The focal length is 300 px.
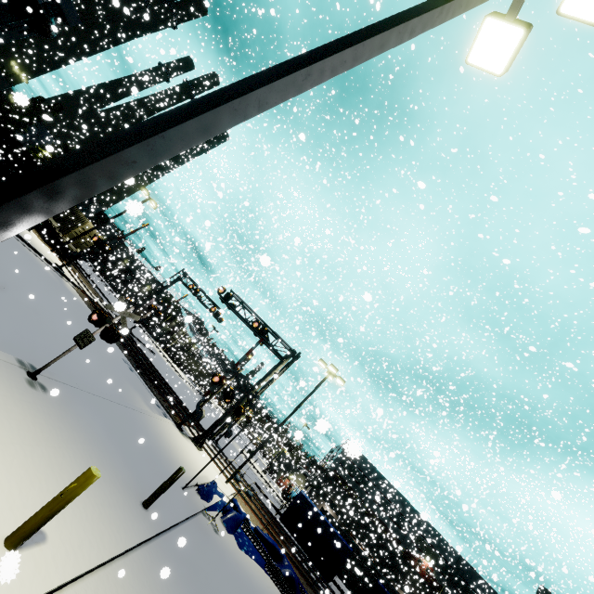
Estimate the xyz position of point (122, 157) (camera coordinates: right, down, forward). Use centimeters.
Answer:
(-101, -81, 172)

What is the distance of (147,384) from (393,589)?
26631 mm

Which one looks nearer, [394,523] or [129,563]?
[129,563]

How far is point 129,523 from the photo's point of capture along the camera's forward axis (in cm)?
648

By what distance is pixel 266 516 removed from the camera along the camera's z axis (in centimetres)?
2175

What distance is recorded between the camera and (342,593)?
1088 inches

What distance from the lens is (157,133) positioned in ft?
5.85

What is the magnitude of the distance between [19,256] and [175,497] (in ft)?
53.2

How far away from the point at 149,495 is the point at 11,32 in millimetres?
55626

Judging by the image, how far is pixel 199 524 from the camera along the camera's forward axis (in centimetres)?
1027

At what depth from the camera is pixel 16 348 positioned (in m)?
8.55

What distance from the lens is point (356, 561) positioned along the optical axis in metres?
26.0

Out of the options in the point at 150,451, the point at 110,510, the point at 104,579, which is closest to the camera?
the point at 104,579

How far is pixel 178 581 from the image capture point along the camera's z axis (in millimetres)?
6797

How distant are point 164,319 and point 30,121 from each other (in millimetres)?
71294

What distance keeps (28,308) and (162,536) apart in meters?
10.1

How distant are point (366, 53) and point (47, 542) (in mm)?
7394

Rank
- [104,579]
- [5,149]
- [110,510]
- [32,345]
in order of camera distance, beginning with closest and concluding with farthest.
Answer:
[104,579] → [110,510] → [32,345] → [5,149]

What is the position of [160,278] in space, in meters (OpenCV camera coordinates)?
(-31.55, -4.17, 68.44)

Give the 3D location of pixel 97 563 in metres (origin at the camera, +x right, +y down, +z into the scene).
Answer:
(-3.28, 4.40, 4.90)

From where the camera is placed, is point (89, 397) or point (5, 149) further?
point (5, 149)

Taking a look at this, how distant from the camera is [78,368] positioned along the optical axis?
11.7m

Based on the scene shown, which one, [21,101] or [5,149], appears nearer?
[21,101]
